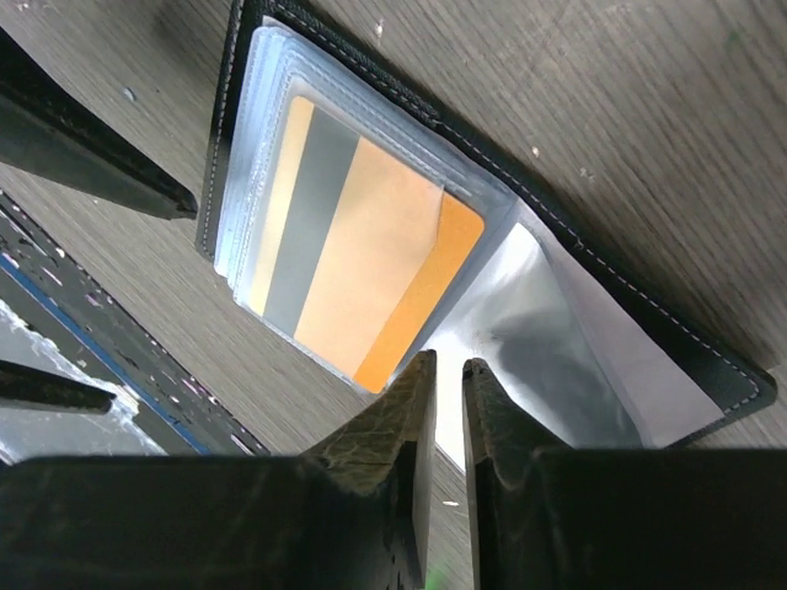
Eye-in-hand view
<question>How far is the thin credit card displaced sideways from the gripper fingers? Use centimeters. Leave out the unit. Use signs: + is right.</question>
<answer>-2.0</answer>
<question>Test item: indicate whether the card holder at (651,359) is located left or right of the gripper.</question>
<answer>right</answer>
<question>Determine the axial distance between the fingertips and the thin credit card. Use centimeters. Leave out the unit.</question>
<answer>2.0</answer>
